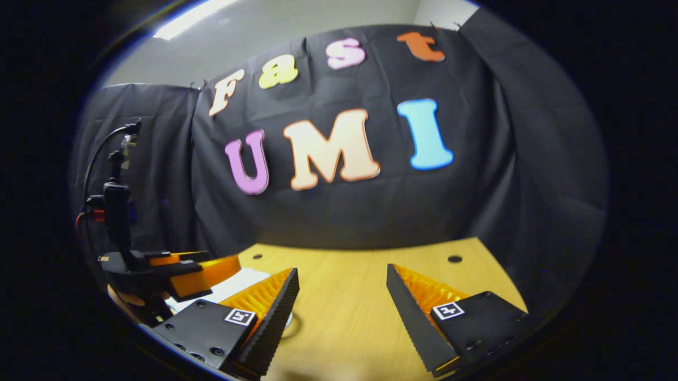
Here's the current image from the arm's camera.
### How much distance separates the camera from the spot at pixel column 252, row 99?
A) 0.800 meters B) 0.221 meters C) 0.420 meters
A

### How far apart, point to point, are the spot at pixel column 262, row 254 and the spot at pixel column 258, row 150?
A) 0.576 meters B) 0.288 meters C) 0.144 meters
A

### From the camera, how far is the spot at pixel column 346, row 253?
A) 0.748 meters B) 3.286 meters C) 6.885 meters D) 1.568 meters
A

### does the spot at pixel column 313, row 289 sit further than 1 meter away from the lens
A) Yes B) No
B

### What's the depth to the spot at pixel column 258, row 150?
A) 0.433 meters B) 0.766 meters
B

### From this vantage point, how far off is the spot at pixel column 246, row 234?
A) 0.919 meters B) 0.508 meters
A

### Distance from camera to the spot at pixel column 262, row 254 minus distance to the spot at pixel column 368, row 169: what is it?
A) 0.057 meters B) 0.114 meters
B

